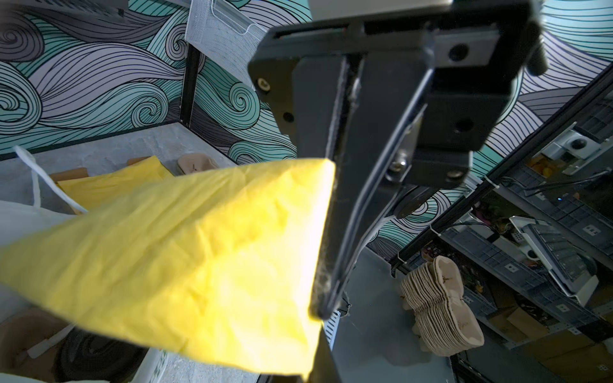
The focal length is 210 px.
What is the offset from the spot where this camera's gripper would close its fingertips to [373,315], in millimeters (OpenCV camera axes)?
(210, 281, 540)

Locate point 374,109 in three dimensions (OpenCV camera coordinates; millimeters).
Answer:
(24, -26, 71)

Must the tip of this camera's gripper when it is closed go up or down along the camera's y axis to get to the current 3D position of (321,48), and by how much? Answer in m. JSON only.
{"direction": "up", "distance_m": 0.105}

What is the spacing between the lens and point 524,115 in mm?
549

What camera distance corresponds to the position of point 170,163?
2.198 feet

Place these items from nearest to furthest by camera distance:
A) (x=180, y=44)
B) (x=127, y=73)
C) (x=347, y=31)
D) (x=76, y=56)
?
1. (x=347, y=31)
2. (x=76, y=56)
3. (x=127, y=73)
4. (x=180, y=44)

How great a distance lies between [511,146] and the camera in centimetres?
58.1

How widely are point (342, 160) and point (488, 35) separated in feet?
0.215

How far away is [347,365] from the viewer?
0.500m

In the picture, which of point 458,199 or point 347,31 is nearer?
point 347,31

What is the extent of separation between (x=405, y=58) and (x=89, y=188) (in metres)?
0.622

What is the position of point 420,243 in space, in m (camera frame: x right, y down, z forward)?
(0.428, 0.164, 0.781)

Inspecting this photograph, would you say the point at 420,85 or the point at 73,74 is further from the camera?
the point at 73,74

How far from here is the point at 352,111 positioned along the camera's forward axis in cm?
7.4

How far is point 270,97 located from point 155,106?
87.8 centimetres

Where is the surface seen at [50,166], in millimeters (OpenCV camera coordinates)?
(-583, -63, 497)

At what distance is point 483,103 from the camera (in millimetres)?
92

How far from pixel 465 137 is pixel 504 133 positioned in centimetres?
67.4

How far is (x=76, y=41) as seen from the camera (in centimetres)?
51.2

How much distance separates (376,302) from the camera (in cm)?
67.5

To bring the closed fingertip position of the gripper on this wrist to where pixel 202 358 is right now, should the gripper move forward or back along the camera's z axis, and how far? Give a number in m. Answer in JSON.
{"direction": "back", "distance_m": 0.043}

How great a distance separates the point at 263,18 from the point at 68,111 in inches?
23.19

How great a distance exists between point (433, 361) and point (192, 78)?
1.193 meters

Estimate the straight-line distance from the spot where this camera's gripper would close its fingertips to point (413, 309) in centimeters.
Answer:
73.8

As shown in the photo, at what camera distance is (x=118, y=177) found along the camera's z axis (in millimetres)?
502

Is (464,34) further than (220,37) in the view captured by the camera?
No

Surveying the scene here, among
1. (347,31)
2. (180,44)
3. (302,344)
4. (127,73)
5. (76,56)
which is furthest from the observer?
(180,44)
